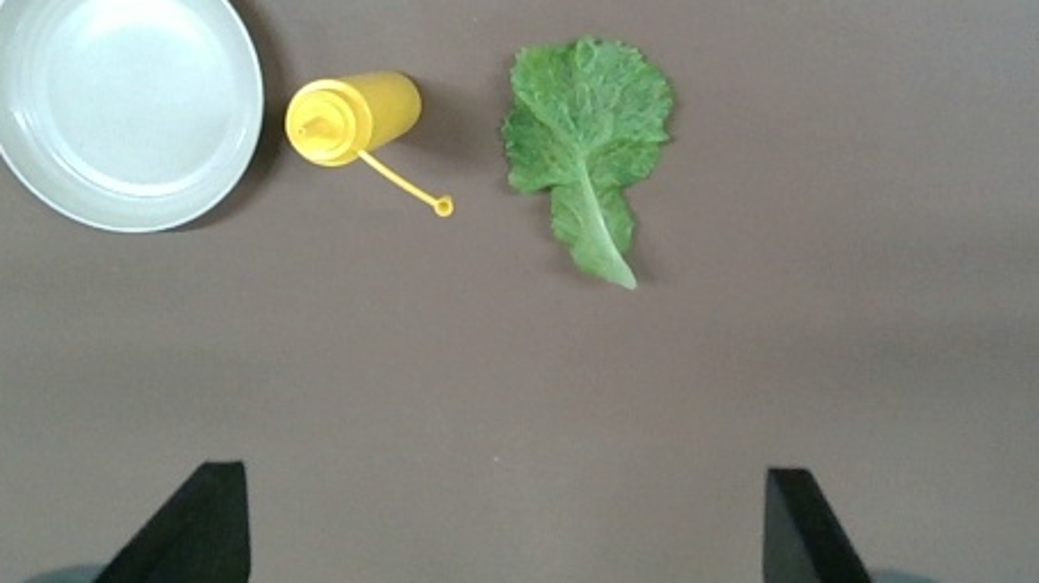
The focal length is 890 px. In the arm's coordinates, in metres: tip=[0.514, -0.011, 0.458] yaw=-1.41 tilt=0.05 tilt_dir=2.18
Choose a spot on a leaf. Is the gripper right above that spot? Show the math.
Leaf: at (584, 130)
Spot straight below the gripper: (581, 166)
Error right in the image ≈ 0.003 m
Error up in the image ≈ 0.024 m
Image right, in the arm's axes = (cos(yaw), sin(yaw)) = (cos(-1.41), sin(-1.41)) = (0.160, -0.987)
Image up, in the arm's axes = (-sin(yaw), cos(yaw)) = (0.987, 0.160)
Move = error right × image right + error up × image up = 0.003 × (0.160, -0.987) + 0.024 × (0.987, 0.160) = (0.024, 0.001) m
Target = tip + move = (0.514, -0.011) + (0.024, 0.001) = (0.538, -0.010) m
Distance to move = √(0.024² + 0.001²) = 0.024 m
Lined up (within 0.02 m)? 0.024 ≥ 0.02, so no
